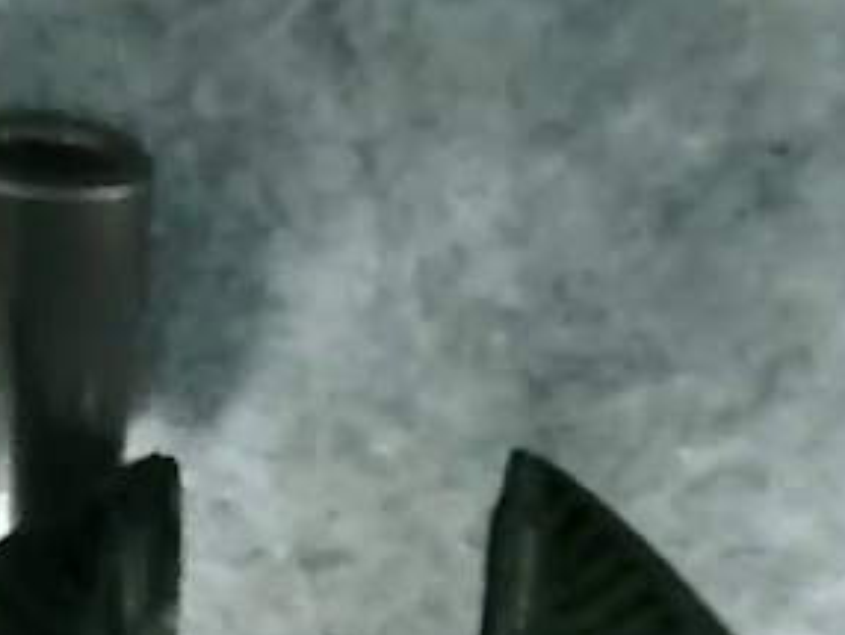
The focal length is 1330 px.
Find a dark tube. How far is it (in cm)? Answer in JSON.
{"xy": [45, 193], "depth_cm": 10.4}
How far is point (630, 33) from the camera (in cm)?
11.0
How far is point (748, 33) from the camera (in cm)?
11.0
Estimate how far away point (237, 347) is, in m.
0.123
